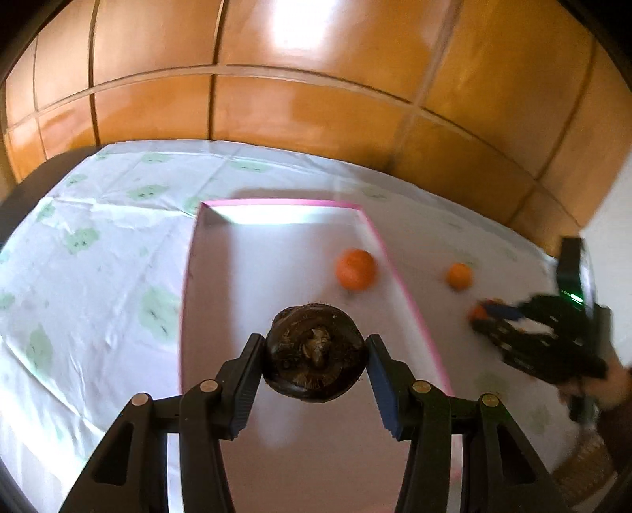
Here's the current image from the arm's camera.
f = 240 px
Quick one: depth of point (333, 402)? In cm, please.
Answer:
about 16.1 centimeters
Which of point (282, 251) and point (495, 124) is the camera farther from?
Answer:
point (495, 124)
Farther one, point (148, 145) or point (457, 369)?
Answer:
point (148, 145)
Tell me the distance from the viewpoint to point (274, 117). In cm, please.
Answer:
about 38.2 centimeters
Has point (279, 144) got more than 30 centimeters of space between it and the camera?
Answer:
yep
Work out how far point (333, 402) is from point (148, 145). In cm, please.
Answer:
about 54.1 centimeters
